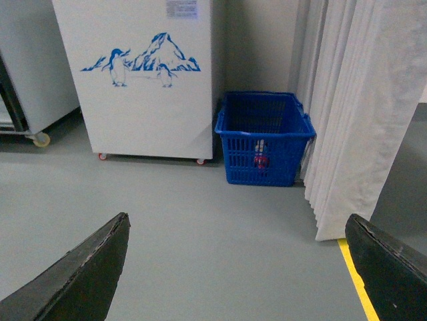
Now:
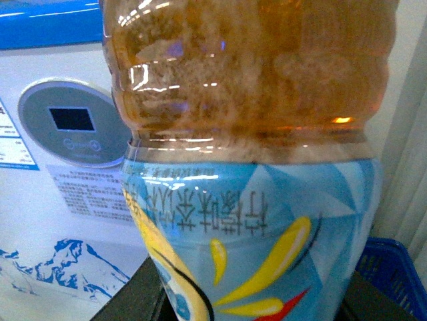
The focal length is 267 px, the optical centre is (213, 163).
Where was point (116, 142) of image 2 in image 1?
out of view
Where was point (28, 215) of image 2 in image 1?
out of view
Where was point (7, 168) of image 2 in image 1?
out of view
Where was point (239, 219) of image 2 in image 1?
out of view
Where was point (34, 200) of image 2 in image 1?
out of view
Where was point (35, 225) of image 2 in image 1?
out of view
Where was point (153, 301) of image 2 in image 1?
on the gripper
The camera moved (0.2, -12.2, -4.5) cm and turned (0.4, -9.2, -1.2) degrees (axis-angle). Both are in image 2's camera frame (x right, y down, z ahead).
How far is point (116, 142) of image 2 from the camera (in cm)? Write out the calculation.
Match in image 1: out of view, so can't triangulate
Depth ≈ 23.3 cm
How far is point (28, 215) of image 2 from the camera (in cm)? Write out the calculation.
Match in image 1: out of view, so can't triangulate
Depth ≈ 34.1 cm
